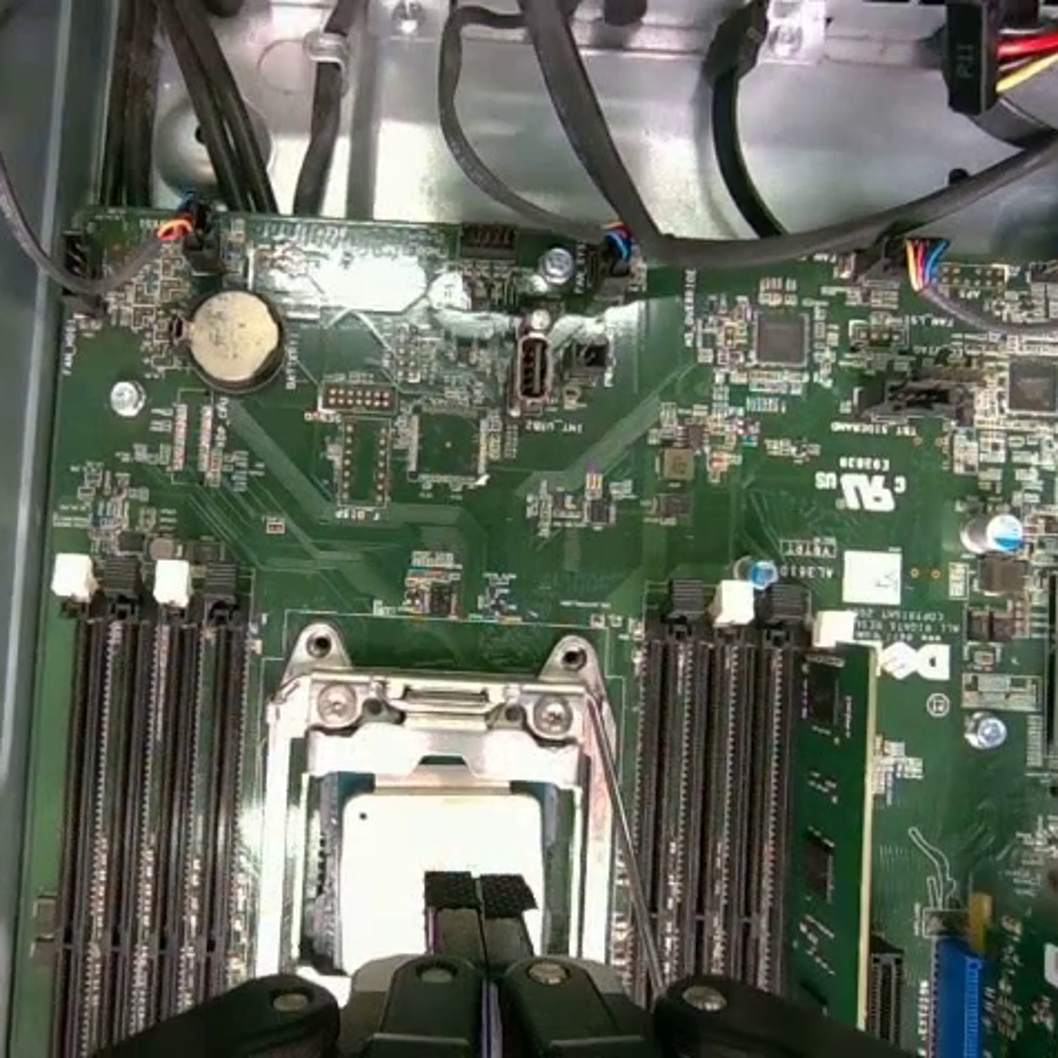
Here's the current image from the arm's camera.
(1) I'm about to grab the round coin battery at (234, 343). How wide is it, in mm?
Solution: Around 22mm
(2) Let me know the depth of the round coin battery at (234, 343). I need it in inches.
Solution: Around 7.5in
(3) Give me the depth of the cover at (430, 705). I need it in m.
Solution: Around 0.188m
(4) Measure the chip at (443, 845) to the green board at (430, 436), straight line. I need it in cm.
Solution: Around 8.8cm
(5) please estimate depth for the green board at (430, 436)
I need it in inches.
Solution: Around 7.7in
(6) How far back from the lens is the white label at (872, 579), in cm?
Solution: Around 19.6cm
